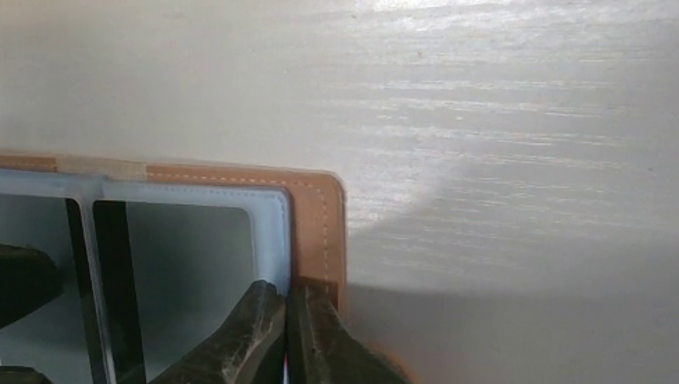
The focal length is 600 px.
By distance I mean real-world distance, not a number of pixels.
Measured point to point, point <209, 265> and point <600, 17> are 11cm apart.
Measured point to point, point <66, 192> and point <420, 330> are 12cm apart.
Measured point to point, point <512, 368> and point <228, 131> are 9cm apart.
